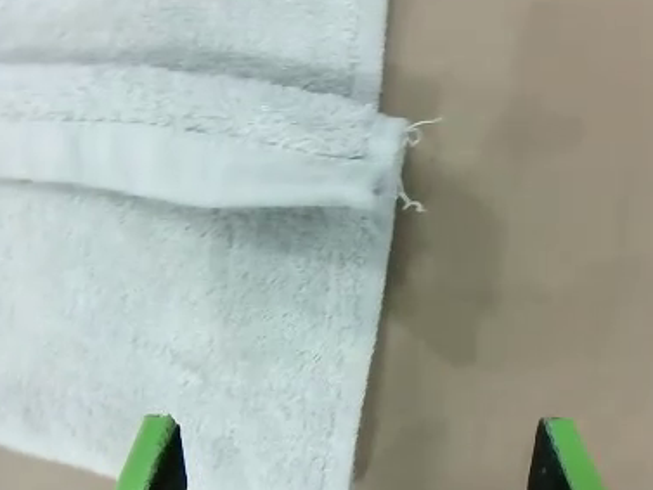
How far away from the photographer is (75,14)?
6.38 inches

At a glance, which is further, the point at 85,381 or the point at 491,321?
the point at 85,381

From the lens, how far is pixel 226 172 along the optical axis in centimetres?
16.4

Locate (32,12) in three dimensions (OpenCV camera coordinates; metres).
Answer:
(-0.089, -0.068, 0.164)

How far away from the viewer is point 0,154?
17.8 cm

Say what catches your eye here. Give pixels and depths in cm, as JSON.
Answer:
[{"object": "towel", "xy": [108, 225], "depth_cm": 17.8}]

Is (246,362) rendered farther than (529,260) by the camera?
Yes

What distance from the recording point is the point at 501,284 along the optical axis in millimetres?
161

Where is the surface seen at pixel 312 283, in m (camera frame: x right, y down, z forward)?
(-0.004, 0.010, 0.170)

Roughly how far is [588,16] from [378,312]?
95 mm

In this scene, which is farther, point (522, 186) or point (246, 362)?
point (246, 362)

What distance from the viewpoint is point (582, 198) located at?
0.494 ft

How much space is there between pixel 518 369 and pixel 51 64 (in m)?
0.160

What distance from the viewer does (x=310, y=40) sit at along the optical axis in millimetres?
152

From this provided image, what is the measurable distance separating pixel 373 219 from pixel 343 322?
31 millimetres

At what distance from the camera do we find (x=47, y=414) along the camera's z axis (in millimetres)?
204

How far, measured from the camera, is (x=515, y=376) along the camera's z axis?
167 mm

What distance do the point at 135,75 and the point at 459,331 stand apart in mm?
113
